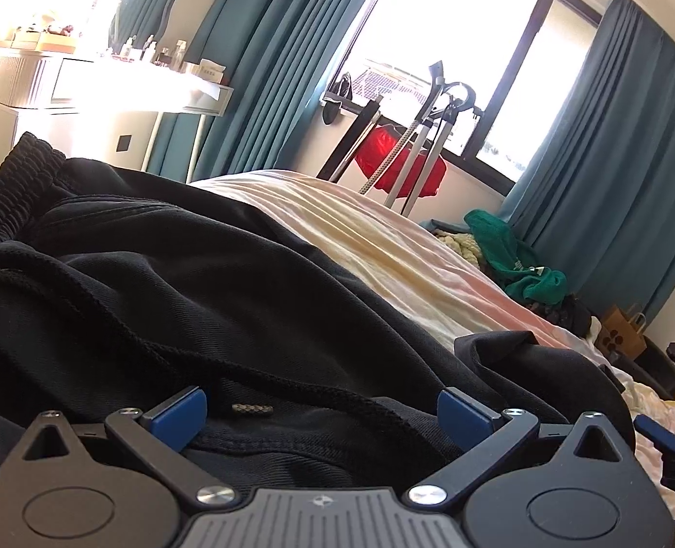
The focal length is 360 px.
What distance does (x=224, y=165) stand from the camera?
1.873 metres

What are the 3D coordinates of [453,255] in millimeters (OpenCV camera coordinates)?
(237, -39, 711)

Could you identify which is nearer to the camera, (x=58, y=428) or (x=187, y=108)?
(x=58, y=428)

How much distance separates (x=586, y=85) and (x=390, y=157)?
1280 millimetres

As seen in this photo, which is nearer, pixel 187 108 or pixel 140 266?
pixel 140 266

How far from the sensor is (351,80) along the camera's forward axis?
185.5cm

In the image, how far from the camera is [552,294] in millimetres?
1371

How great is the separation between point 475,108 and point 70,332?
48.08 inches

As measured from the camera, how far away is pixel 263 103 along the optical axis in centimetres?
174.9

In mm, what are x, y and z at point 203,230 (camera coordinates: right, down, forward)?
(-95, -32, 244)

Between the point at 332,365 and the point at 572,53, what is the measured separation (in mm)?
2352

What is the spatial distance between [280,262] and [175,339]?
0.094 metres

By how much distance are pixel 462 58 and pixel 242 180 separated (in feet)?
5.896

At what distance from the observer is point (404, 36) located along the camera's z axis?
5.730ft

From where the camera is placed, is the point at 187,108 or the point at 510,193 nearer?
the point at 187,108

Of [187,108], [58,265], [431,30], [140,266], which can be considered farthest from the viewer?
[431,30]

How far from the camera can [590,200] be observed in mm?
1588

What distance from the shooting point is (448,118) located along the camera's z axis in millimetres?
1160

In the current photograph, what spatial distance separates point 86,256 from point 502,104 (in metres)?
2.110

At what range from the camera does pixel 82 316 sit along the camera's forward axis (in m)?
0.141

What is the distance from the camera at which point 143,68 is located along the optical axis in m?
1.018

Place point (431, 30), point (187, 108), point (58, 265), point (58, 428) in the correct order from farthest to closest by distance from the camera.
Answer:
point (431, 30), point (187, 108), point (58, 265), point (58, 428)

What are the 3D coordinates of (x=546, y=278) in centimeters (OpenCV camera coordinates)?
(91.7, 0.3, 139.9)
